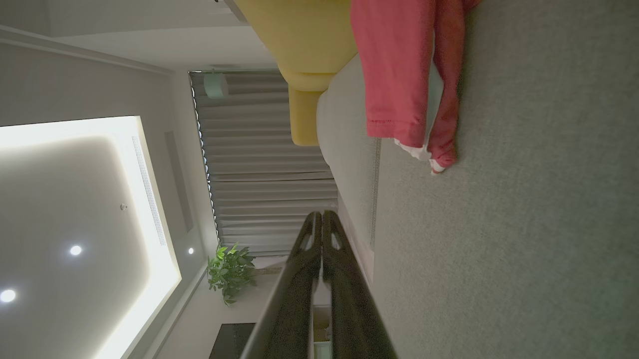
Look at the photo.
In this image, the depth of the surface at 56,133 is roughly 70 in.
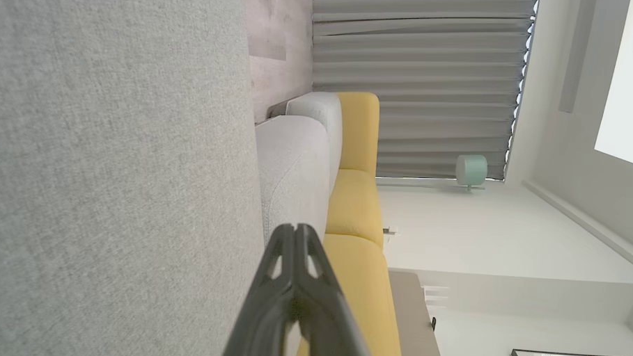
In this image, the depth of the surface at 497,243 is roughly 92 in.
